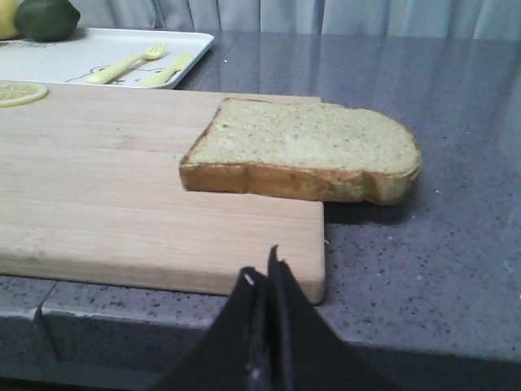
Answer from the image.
1. How far forward of the tool tip is the yellow fork at pixel [126, 66], along the tool axis in inches?
~15.7 inches
2. What move in the gripper's own frame would carry the fingertips to the bread at pixel [301, 155] in inches?
right: 0.9 inches, up: 0.1 inches, forward: 5.4 inches
3. What would it take, sideways and vertically, for the arm to point at the yellow fork at pixel [126, 66] in inches?
left: 6.4 inches, up: 1.4 inches
